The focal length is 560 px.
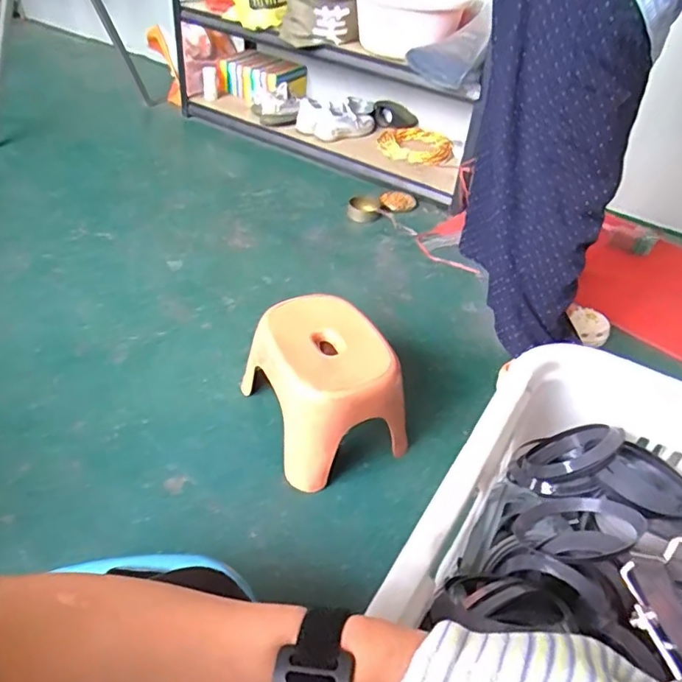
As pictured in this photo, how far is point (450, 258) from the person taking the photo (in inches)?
59.22

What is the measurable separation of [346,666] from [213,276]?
3.887 feet

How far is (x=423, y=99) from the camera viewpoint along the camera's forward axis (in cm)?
209.6

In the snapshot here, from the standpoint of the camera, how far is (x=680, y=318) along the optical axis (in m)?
1.529

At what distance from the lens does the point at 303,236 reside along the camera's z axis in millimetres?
1577

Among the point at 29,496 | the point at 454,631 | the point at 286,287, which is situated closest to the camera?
the point at 454,631

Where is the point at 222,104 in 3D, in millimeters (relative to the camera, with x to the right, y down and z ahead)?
(-489, -970, 2281)

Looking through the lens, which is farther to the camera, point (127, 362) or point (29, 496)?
point (127, 362)

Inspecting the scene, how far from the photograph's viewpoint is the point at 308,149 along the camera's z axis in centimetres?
199.0

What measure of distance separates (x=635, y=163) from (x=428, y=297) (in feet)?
2.434

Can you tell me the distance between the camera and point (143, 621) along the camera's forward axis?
266 mm

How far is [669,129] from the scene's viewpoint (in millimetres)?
1451

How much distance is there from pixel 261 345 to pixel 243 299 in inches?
14.19

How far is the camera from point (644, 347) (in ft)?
4.263

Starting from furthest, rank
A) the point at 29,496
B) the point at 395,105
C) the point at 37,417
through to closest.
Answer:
1. the point at 395,105
2. the point at 37,417
3. the point at 29,496

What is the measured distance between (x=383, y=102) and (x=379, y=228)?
76.6 centimetres

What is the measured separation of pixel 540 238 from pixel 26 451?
92.6 centimetres

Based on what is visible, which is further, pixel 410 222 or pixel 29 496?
pixel 410 222

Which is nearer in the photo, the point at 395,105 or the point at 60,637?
the point at 60,637

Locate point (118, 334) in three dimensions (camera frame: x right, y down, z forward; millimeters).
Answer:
(-471, -13, 1179)

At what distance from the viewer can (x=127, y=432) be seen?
99.2 centimetres

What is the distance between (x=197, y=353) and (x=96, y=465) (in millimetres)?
326

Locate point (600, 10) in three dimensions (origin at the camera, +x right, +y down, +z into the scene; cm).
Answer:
(34.0, -43.2, 72.7)
